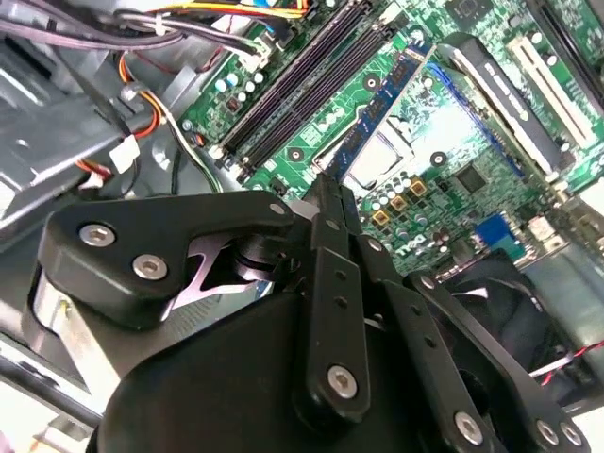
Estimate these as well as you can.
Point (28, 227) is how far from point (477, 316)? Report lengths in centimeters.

28.8 cm or so.

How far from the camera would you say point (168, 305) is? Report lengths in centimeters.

Approximately 7.4 cm.

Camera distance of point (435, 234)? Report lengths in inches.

Looks like 12.1 in.

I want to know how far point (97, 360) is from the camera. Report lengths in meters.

0.068 m or so.

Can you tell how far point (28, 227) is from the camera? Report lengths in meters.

About 0.238 m from the camera.

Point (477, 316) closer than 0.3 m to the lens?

Yes

